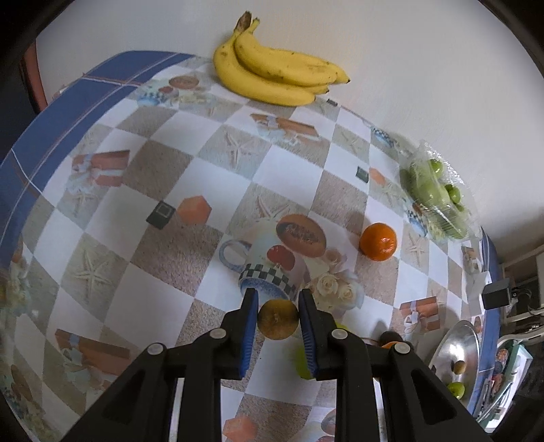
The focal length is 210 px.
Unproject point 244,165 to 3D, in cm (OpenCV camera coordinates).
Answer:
(-3.3, -7.9, 21.0)

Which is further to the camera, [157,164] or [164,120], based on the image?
[164,120]

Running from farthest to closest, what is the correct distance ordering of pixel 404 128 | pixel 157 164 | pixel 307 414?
pixel 404 128 → pixel 157 164 → pixel 307 414

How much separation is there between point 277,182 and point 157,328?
0.591 ft

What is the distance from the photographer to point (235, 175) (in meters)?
0.20

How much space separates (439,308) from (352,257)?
18.6 centimetres

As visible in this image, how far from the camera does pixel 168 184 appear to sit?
0.591 feet

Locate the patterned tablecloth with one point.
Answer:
(163, 170)

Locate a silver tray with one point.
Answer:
(458,350)

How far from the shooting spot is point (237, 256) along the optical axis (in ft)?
0.58

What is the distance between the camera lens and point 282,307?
4.63 inches

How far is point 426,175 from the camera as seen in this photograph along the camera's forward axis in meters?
0.25

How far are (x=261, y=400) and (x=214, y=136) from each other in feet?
0.90

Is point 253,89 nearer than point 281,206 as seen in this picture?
No

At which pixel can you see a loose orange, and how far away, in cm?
[378,241], 19.0 cm

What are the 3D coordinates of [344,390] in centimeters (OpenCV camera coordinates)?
(2.0, 4.4, 4.7)

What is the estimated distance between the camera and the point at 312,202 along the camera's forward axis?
0.22 metres

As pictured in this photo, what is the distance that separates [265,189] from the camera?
207mm

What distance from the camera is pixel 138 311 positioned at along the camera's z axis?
13.8cm

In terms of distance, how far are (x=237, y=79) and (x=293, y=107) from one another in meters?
0.10

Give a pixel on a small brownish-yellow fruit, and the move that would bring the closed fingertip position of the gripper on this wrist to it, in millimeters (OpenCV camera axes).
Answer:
(278,320), offset (2, 12, -17)
